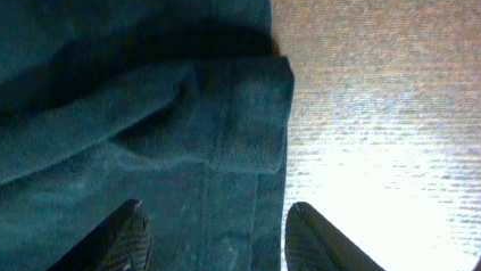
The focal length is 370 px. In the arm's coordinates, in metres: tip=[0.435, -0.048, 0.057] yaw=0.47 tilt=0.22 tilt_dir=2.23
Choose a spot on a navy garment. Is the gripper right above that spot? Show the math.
Navy garment: at (75, 83)
Where the gripper would land: (220, 155)
Gap right in the image ≈ -0.062 m
Gap up in the image ≈ 0.021 m
Image right, in the arm's axes = (cos(yaw), sin(yaw)) = (cos(0.47), sin(0.47)) = (0.892, 0.453)
Image up, in the arm's axes = (-sin(yaw), cos(yaw)) = (-0.453, 0.892)
Move = gap right × image right + gap up × image up = -0.062 × (0.892, 0.453) + 0.021 × (-0.453, 0.892) = (-0.065, -0.009) m
New position = tip + move = (0.435, -0.048) + (-0.065, -0.009) = (0.370, -0.057) m
Distance to move = √((-0.065)² + (-0.009)²) = 0.066 m
Lined up (within 0.02 m)? 0.066 ≥ 0.02, so no
